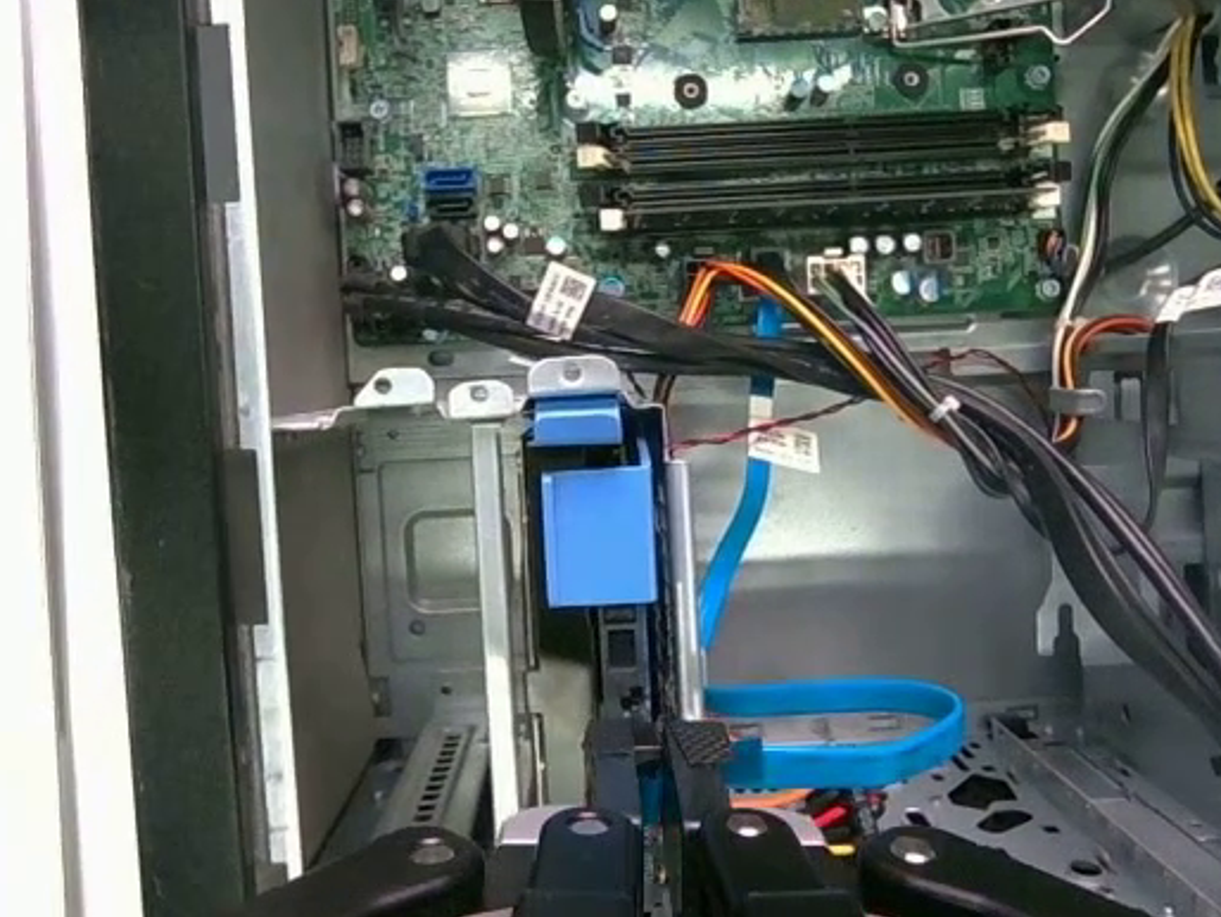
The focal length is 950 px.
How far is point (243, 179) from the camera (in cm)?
17.0
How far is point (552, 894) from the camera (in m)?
0.096
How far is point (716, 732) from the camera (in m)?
0.154
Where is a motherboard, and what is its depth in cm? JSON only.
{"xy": [625, 58], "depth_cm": 32.0}
